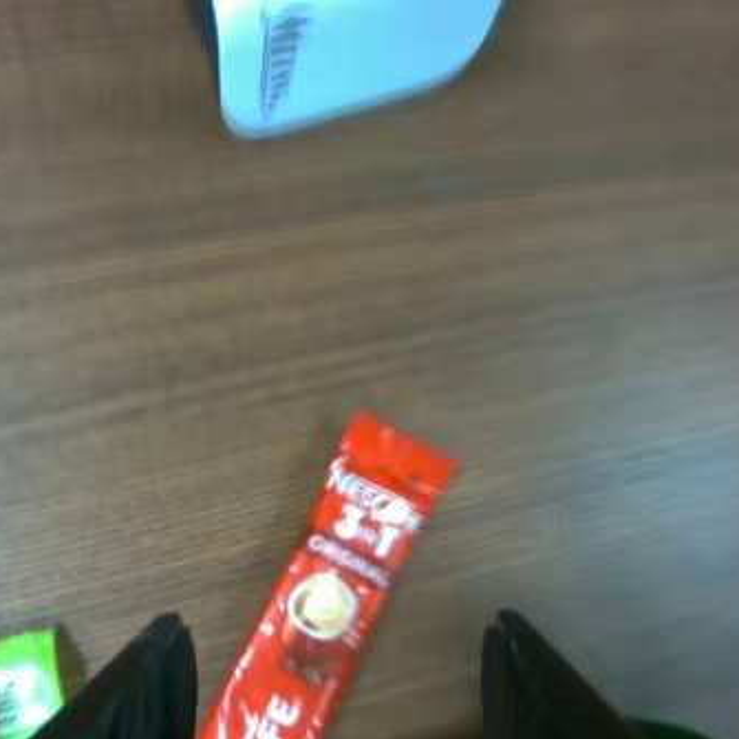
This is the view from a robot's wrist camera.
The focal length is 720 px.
Question: Looking through the gripper camera, what's the vertical distance between the gripper's aim line and the bright green packet at [16, 682]?
Answer: down by 0.070 meters

Question: what's the side-to-side gap from the fingers to the red packet at [389, 475]
Answer: right by 0.013 meters

Question: How much left-right adjustment before the fingers are lined up with the bright green packet at [16, 682]?
Answer: left by 0.082 meters

